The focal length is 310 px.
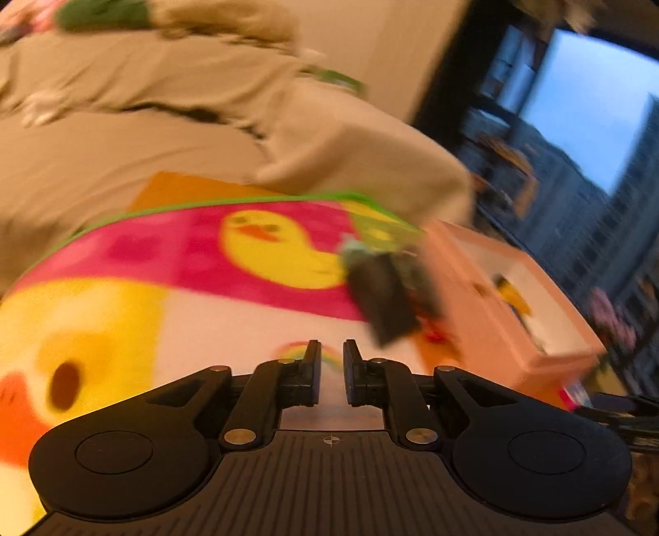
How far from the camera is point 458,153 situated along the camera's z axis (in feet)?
8.16

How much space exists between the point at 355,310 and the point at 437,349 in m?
0.08

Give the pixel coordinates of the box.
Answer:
(507, 305)

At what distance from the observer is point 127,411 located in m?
0.06

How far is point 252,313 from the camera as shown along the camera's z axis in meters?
0.21

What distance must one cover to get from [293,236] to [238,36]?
0.80 m

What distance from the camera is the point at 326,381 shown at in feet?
0.61

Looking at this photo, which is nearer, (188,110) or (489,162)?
(188,110)

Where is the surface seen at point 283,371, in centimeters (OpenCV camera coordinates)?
(-1.5, 3.2, 9.6)

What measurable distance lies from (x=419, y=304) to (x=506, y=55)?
9.730 feet

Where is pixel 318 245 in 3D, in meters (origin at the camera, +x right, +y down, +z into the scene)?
(-0.012, -0.027, 0.314)

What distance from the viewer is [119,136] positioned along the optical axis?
1.671 ft

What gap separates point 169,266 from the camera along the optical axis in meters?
0.20

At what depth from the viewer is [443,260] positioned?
289mm

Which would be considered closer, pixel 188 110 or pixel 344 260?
pixel 344 260

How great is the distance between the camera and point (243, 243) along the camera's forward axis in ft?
0.87

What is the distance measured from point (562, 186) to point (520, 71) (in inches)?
43.12

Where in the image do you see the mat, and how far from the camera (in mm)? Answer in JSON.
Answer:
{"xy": [165, 256], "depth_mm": 212}

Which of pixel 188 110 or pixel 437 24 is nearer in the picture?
pixel 437 24
